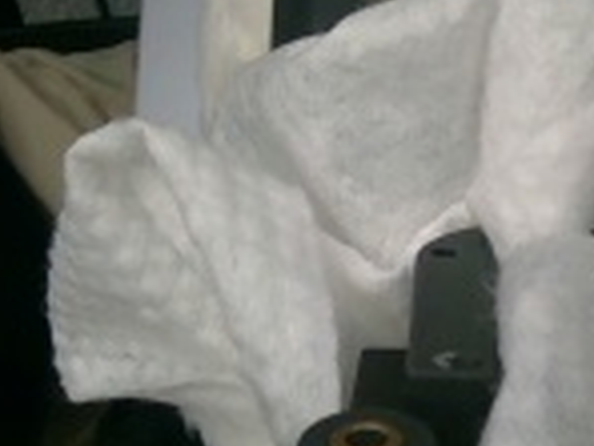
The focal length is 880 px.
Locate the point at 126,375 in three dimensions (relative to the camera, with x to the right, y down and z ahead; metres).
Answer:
(-0.023, 0.021, 0.126)

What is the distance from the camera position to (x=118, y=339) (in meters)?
0.128

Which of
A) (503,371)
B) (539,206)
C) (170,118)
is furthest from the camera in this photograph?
(170,118)

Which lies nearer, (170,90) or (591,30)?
(591,30)

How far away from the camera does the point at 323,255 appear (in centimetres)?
11.4

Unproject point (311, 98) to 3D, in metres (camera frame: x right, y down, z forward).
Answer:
(0.002, -0.017, 0.119)

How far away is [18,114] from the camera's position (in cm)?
42.7

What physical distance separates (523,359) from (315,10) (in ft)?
0.272

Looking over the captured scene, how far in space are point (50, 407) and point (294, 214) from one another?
307 millimetres

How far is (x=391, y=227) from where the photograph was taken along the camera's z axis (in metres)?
0.123

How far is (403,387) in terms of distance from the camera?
0.081 meters

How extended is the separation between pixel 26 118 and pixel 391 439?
0.383 meters

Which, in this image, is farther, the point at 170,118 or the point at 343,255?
the point at 170,118

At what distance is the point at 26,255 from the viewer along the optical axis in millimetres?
403

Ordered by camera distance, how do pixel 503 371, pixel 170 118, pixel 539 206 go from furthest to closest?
pixel 170 118
pixel 539 206
pixel 503 371

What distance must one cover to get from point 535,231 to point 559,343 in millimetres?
29

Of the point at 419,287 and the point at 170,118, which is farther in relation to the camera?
the point at 170,118

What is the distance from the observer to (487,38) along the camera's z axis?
0.399 ft

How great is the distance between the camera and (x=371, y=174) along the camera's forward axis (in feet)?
0.398

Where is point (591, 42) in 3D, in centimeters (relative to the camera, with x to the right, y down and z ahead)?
(4.1, -2.5, 11.6)

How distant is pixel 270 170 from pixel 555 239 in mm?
43

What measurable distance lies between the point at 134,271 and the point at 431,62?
0.161 feet

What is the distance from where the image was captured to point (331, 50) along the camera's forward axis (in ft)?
0.384
